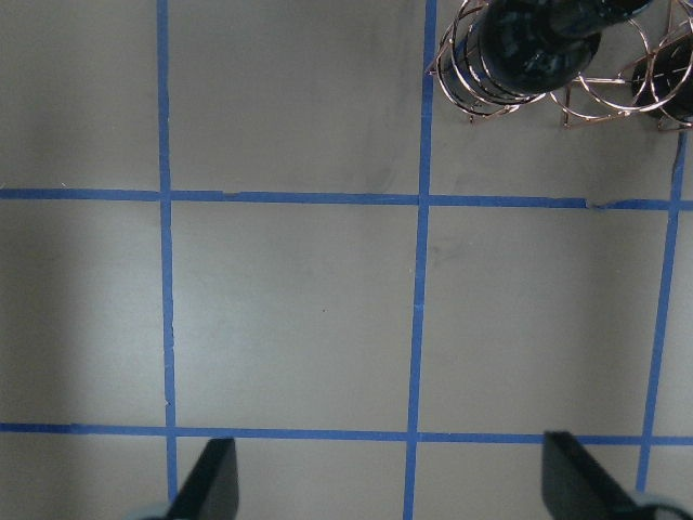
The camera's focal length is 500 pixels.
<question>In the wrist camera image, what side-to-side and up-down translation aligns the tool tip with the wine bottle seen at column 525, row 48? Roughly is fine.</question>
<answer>Right by 89 millimetres; up by 168 millimetres</answer>
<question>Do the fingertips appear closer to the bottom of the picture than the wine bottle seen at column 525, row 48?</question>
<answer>Yes</answer>
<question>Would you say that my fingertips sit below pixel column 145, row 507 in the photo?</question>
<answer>No</answer>
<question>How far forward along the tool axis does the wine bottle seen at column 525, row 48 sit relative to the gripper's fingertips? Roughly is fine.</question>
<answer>142 millimetres</answer>
